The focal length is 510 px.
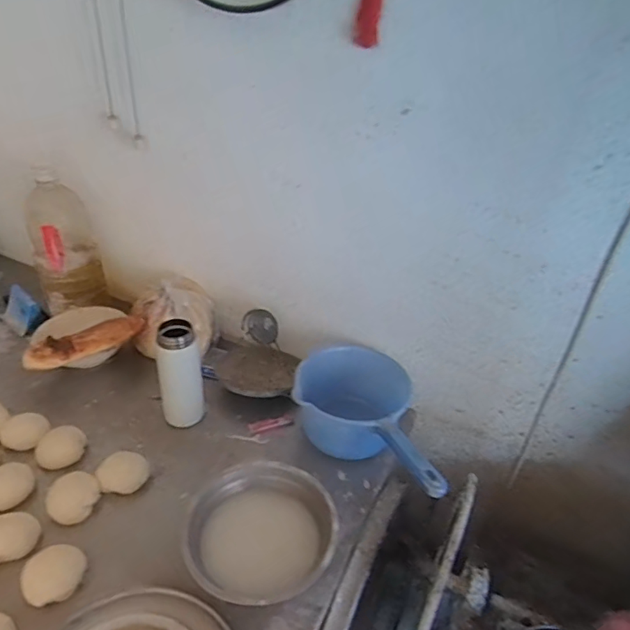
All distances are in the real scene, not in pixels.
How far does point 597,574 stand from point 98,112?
3.685ft

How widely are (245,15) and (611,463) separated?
34.01 inches

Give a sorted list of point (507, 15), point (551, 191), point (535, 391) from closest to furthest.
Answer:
1. point (507, 15)
2. point (551, 191)
3. point (535, 391)

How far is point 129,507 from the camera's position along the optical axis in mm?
737

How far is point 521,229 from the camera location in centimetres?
68.4

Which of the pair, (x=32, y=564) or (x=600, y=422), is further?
(x=600, y=422)

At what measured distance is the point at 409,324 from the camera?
85.2 centimetres

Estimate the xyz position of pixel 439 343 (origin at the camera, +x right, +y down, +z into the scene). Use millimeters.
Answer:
(206, 47, 848)

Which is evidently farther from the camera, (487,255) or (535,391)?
(535,391)

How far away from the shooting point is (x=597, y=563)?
2.662 ft

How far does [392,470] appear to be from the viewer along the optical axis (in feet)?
2.65

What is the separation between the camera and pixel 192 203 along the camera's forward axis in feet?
3.00

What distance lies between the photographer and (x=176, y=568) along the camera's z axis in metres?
0.66

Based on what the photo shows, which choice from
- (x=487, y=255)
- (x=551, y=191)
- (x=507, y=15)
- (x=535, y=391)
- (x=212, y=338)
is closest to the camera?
(x=507, y=15)

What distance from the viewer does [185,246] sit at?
97.2 centimetres

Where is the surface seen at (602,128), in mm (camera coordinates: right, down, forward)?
(320, -208, 568)

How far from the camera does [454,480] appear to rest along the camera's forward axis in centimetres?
97.0

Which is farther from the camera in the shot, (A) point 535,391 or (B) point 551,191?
(A) point 535,391

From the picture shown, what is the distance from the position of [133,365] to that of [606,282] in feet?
2.67

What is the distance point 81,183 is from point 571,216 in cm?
86.2

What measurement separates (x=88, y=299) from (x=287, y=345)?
429 millimetres

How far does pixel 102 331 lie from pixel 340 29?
0.63 meters

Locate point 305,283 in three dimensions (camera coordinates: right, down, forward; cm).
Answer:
(-1.7, -5.6, 89.7)
